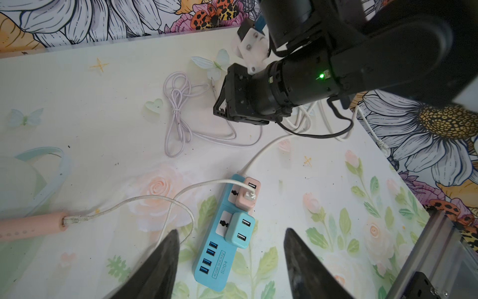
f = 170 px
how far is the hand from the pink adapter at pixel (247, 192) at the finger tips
about 0.147 m
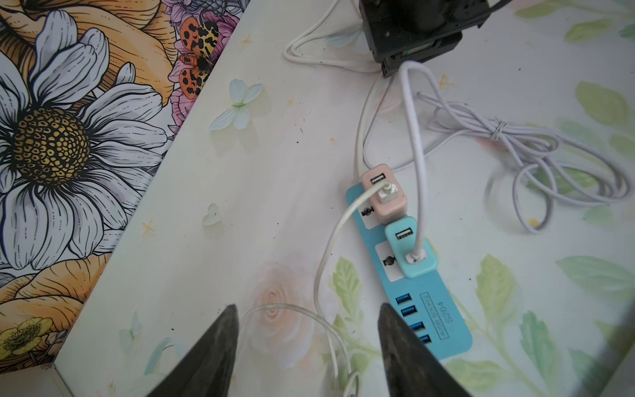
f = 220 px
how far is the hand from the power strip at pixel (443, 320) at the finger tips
about 0.150 m
